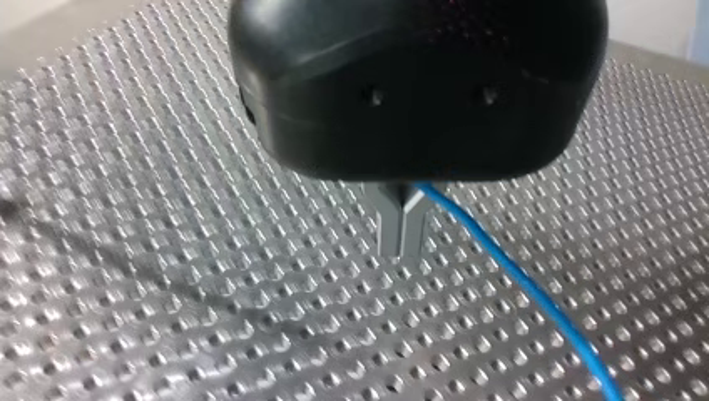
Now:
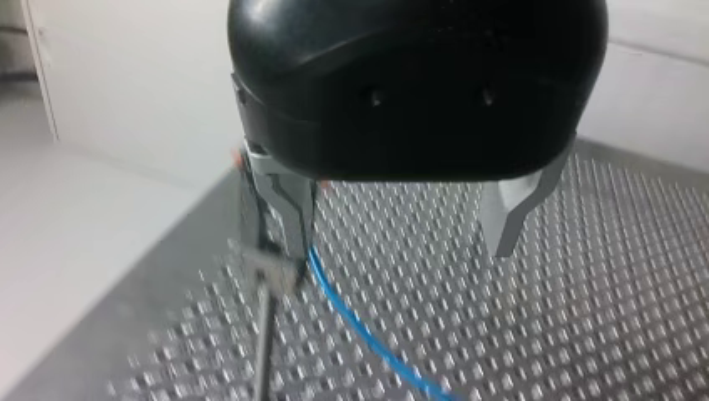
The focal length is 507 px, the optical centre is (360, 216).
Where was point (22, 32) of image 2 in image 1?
out of view
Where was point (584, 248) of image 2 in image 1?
hidden
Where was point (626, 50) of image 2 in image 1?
out of view
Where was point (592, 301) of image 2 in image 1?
hidden
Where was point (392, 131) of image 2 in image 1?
on the gripper
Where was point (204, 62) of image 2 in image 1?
out of view
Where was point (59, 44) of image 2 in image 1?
out of view
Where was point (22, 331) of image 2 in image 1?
out of view
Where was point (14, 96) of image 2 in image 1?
out of view
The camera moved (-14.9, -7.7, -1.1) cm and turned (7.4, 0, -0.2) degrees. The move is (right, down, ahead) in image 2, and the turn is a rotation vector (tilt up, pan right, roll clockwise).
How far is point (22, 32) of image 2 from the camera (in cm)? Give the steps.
Match in image 1: out of view, so can't triangulate
Estimated depth ≈ 170.3 cm
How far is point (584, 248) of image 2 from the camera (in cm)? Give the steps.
Match in image 1: hidden, so can't triangulate
Estimated depth ≈ 48.0 cm
